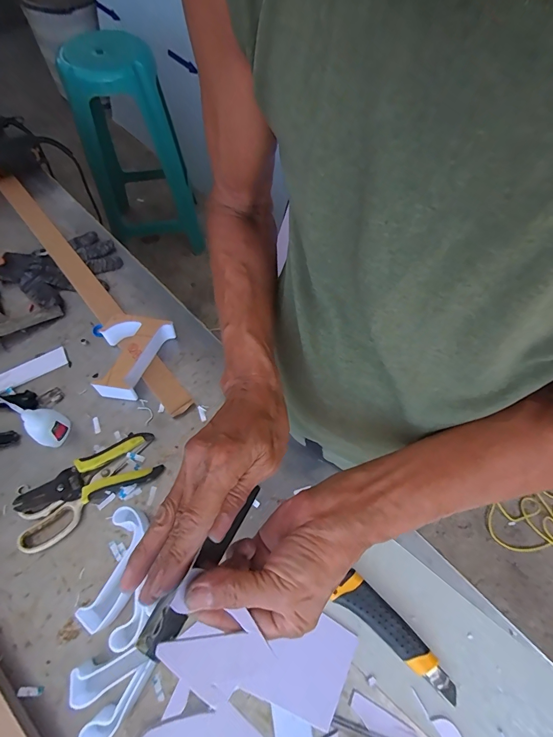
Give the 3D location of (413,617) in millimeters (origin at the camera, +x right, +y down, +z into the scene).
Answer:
(162, 293, 427)

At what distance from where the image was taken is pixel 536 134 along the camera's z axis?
0.152 m

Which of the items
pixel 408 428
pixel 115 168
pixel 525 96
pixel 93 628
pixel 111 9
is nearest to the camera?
pixel 525 96

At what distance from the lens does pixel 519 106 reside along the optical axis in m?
0.147

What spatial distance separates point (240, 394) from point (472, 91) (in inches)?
9.19

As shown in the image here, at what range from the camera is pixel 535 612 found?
1086mm

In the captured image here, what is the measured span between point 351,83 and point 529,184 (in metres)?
0.100

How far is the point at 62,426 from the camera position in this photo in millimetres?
502

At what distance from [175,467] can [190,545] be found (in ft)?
0.910

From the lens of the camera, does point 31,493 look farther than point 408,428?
Yes

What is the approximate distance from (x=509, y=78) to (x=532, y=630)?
56.06 inches

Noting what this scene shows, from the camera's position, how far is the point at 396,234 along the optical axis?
21.8 centimetres

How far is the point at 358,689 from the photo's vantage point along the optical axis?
39.7 centimetres

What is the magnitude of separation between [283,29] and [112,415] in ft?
1.587

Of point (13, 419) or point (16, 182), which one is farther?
point (16, 182)

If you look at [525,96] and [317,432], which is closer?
[525,96]

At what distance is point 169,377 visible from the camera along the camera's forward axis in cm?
55.8

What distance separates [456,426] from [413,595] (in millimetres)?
265

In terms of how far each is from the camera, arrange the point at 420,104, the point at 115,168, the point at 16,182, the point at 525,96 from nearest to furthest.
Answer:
the point at 525,96 < the point at 420,104 < the point at 16,182 < the point at 115,168

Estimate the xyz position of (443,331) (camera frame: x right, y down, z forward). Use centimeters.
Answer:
(11.9, -2.6, 25.8)

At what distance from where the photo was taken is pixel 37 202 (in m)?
0.717

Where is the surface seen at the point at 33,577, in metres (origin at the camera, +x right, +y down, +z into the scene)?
(-0.291, 0.250, 0.434)

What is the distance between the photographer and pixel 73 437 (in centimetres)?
50.9
